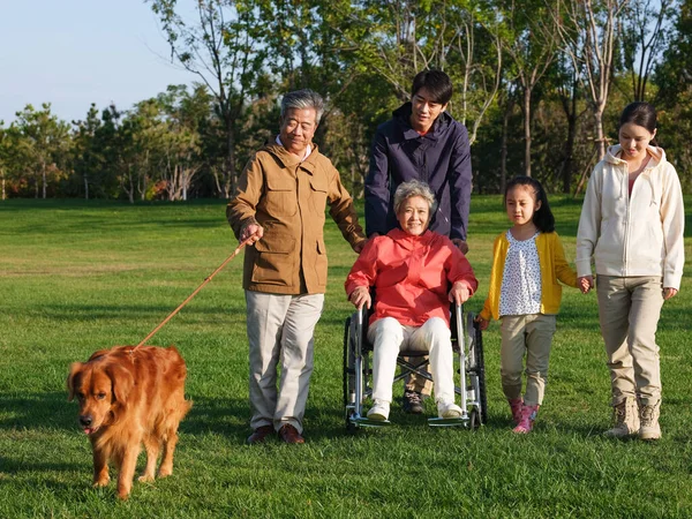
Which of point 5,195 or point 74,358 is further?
point 5,195

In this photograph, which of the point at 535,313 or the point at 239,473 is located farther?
the point at 535,313

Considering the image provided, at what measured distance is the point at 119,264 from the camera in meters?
22.0

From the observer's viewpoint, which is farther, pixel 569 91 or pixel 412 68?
pixel 569 91

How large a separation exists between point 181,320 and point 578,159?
46526mm

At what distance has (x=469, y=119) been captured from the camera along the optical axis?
3597 centimetres

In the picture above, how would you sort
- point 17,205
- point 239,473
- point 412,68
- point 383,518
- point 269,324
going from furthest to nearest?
point 17,205
point 412,68
point 269,324
point 239,473
point 383,518

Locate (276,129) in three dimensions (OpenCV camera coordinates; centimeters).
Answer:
(-375, -698, 5197)

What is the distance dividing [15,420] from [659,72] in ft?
142

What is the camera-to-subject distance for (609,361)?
19.8 feet

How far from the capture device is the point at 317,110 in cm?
605

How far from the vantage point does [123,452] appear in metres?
4.69

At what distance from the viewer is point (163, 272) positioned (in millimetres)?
19156

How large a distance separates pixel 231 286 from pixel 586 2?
16643 millimetres

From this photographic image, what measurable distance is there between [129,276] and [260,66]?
22257 millimetres

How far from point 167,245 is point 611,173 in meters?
23.6

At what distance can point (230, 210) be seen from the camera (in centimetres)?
605

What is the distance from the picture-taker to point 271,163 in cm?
609

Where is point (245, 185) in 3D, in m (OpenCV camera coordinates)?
(-0.63, -0.46, 6.03)

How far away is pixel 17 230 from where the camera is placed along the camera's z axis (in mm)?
34094

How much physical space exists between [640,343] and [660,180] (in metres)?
0.99

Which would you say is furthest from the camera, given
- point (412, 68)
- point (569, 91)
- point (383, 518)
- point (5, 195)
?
point (5, 195)

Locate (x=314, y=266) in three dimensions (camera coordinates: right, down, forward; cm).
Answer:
(-20, 5, 615)
